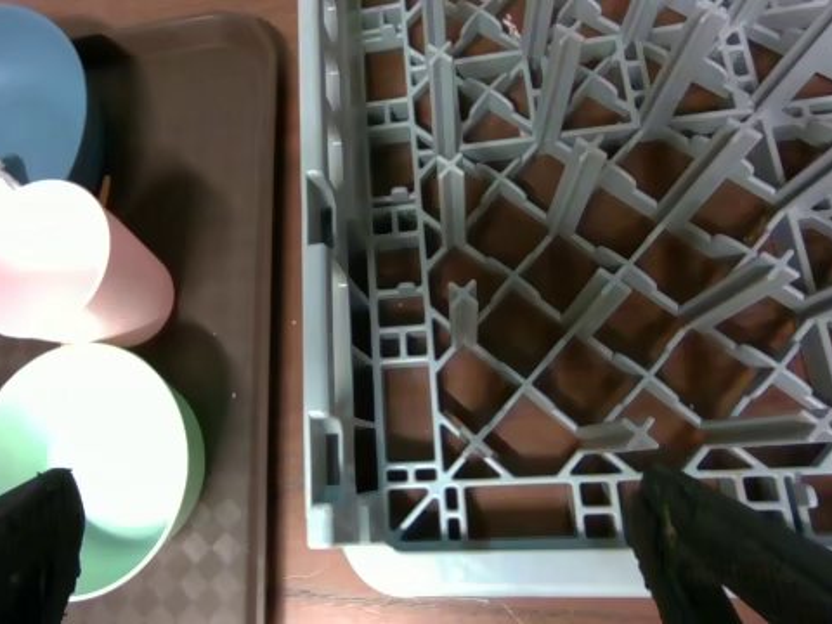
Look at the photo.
1. After a left-right mirror of this image, would the part of the brown tray at (181,75) sit in the right or left half? Format: JSON
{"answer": "right"}
2. With pixel columns counted from the left edge, is the centre column minus the pink cup's column negative or positive? Format: JSON
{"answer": "positive"}
